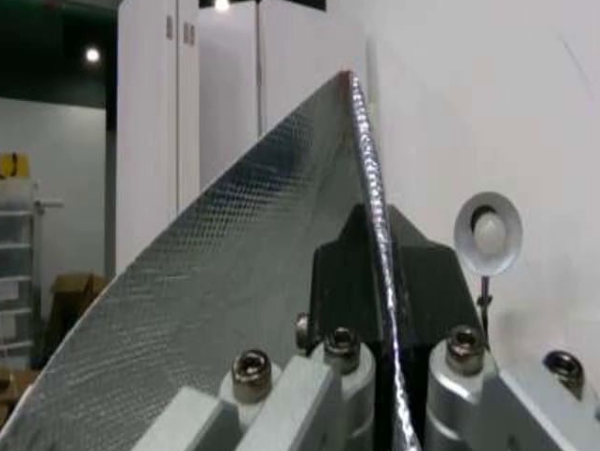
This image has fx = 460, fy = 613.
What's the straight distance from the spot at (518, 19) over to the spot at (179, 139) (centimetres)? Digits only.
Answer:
90.5
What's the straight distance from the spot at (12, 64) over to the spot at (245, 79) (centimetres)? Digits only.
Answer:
491.0
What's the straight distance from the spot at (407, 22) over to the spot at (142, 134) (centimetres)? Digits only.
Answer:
88.0
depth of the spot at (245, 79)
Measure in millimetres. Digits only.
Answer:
1509
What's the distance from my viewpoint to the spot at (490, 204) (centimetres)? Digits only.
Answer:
81.2
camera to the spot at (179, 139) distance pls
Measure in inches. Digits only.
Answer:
49.3
